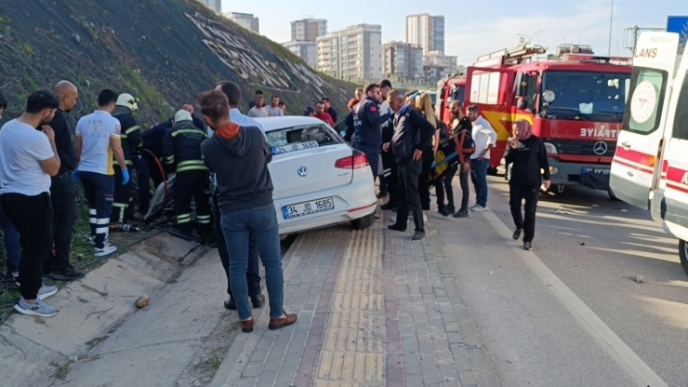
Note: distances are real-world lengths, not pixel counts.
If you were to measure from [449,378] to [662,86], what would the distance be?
5001 millimetres

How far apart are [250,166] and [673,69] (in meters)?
5.17

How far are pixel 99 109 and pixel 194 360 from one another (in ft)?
12.8

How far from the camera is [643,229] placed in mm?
9109

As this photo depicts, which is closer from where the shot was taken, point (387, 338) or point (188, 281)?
point (387, 338)

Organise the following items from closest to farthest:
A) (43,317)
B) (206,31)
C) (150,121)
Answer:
(43,317), (150,121), (206,31)

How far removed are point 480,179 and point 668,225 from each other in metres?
4.01

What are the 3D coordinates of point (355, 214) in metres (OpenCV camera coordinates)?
(0.14, 0.26, 7.45)

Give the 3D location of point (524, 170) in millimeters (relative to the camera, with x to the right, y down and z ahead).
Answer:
(2340, -295, 7734)

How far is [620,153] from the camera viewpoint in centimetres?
789

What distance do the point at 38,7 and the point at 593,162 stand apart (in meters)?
11.8

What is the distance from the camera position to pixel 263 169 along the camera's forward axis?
448cm

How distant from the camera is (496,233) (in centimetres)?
865

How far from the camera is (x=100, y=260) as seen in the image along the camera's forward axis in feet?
22.0

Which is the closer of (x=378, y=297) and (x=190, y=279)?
(x=378, y=297)

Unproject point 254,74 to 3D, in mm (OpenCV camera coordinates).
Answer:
(-4091, -5405, 27250)

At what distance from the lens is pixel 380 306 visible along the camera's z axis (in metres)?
5.22

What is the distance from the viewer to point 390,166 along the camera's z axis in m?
9.70

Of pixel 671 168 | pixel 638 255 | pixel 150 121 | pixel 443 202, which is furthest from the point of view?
pixel 150 121

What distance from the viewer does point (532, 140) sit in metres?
7.74

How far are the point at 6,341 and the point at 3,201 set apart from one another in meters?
1.17

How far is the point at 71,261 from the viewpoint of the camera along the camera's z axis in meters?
6.53

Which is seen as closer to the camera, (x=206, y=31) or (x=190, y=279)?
(x=190, y=279)
